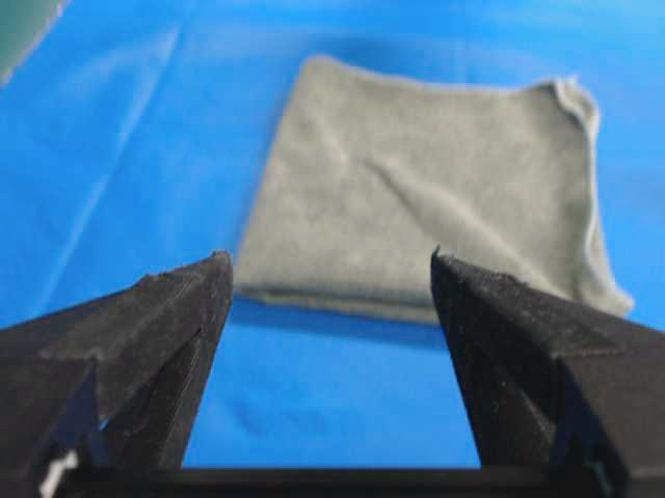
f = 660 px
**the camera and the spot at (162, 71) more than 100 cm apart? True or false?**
false

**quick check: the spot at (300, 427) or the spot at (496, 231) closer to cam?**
the spot at (300, 427)

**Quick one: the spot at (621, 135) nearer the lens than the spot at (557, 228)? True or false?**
false

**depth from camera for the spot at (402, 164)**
46.8 cm

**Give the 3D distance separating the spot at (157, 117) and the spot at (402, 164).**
20.5 cm

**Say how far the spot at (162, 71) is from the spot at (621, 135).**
38.4 cm

